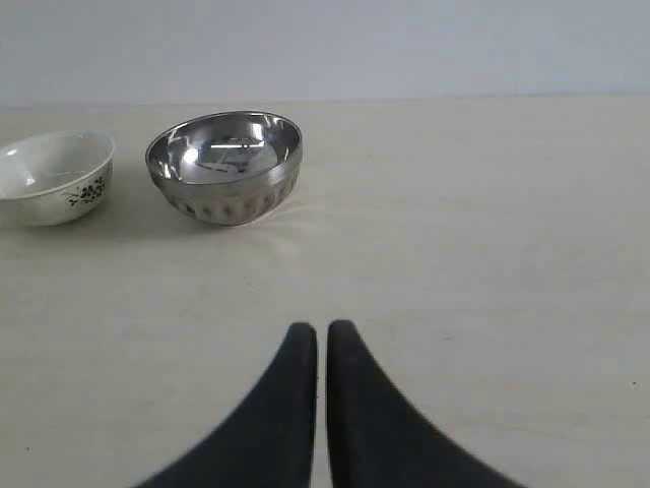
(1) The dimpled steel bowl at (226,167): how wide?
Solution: 12.6cm.
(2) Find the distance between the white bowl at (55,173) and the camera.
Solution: 52.3cm.
